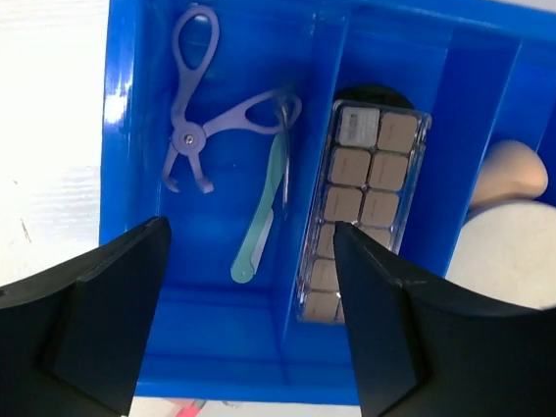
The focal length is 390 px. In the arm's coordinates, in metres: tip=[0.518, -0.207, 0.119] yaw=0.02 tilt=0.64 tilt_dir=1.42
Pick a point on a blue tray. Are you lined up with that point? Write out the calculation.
Blue tray: at (487, 66)
Going straight down, the gripper lands at: (237, 174)
Error right in the picture: about 0.124 m
Error up in the picture: about 0.064 m
Picture right, in the arm's axes = (cos(yaw), sin(yaw)) = (cos(0.02), sin(0.02)) = (1.000, 0.020)
Picture up, in the arm's axes = (-sin(yaw), cos(yaw)) = (-0.020, 1.000)
Move = error right * picture right + error up * picture up = 0.124 * (1.000, 0.020) + 0.064 * (-0.020, 1.000) = (0.123, 0.066) m
New position = tip + move = (0.518, -0.207) + (0.123, 0.066) = (0.641, -0.141) m
Length of the move = sqrt(0.123^2 + 0.066^2) = 0.140 m
Lined up (within 0.02 m)? 0.140 >= 0.02, so no
